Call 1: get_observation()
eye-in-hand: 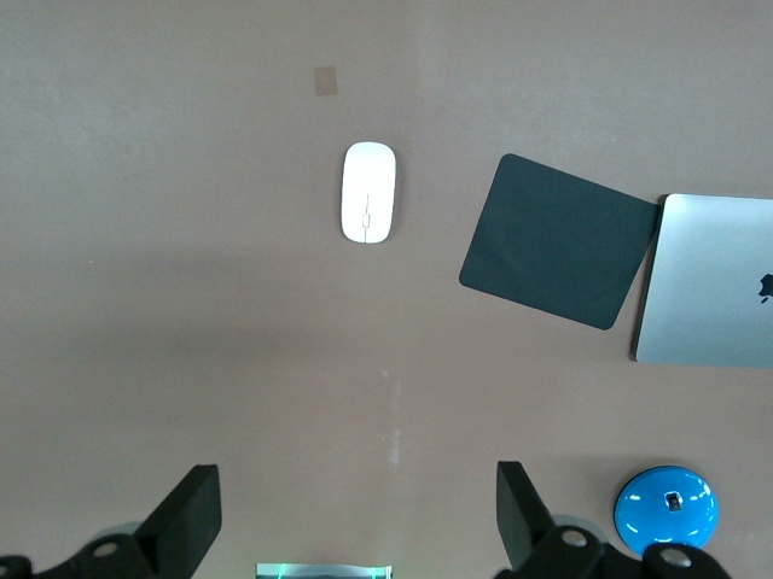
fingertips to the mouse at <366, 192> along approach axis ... 372 mm.
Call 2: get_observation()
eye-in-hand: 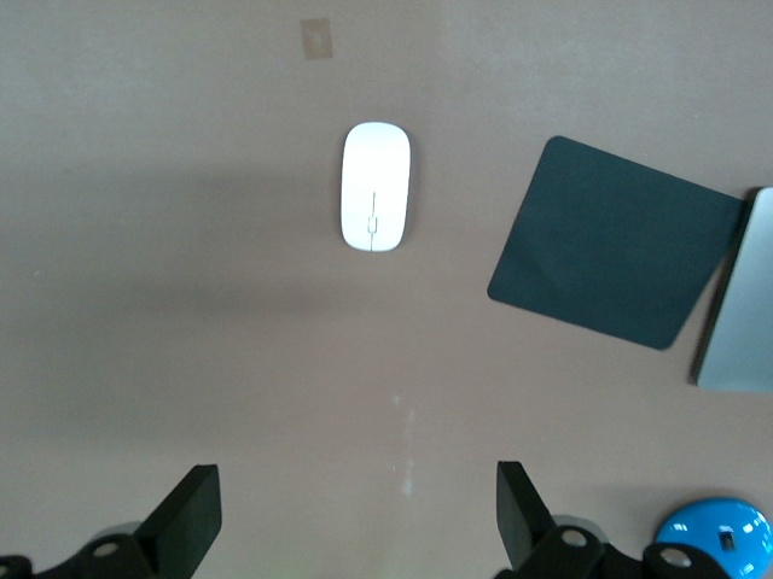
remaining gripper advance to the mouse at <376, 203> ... 259 mm.
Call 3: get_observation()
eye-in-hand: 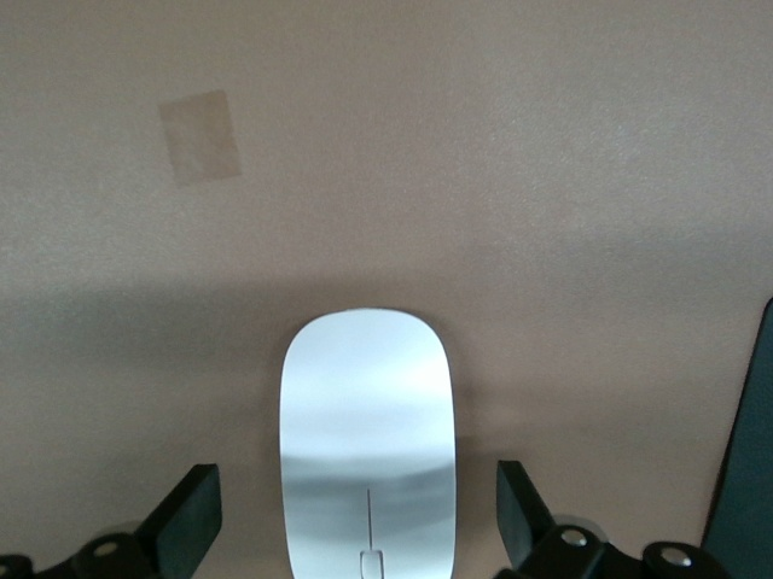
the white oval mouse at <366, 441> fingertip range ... 17 mm.
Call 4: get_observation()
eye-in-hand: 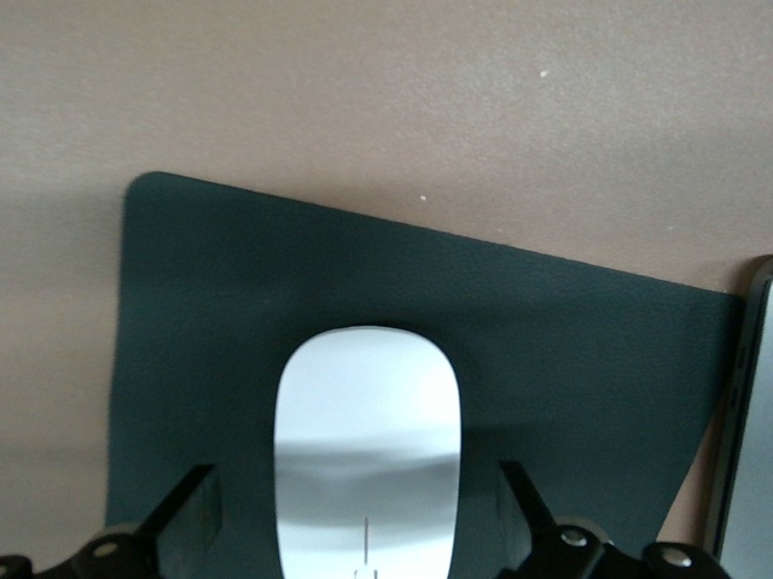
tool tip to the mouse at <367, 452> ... 24 mm.
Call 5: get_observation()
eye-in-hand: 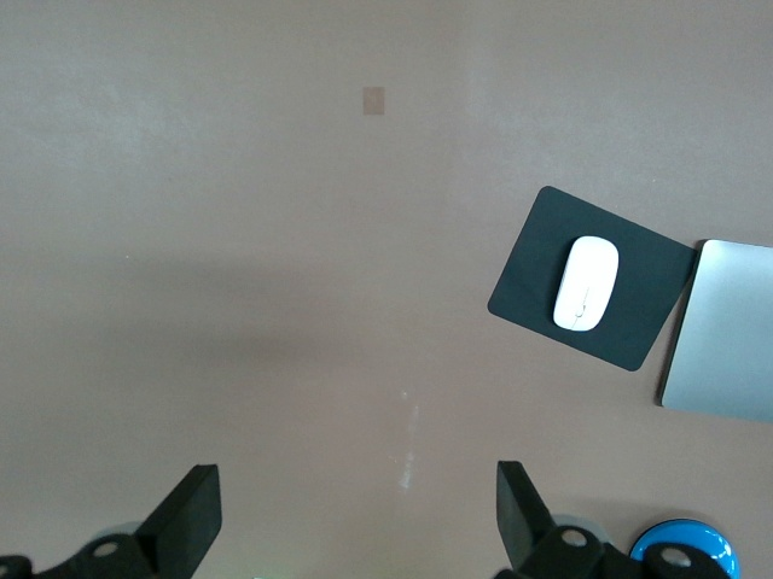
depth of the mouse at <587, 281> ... 530 mm.
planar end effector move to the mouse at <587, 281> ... Right: 234 mm, up: 45 mm.
